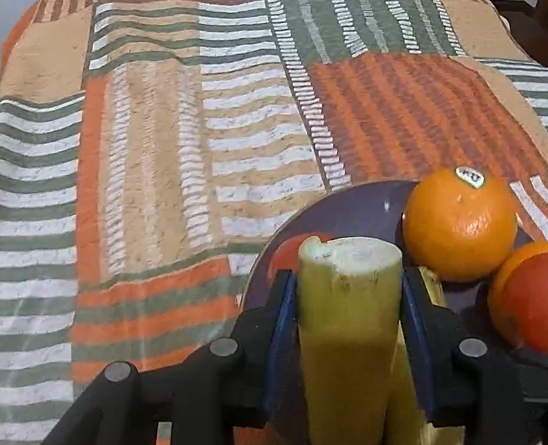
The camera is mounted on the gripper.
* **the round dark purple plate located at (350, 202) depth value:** 220 mm
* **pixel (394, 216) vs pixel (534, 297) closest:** pixel (534, 297)
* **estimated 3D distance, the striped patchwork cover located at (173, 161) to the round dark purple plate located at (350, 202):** 124 mm
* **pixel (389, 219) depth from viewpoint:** 215 mm
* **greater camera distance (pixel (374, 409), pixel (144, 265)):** pixel (144, 265)
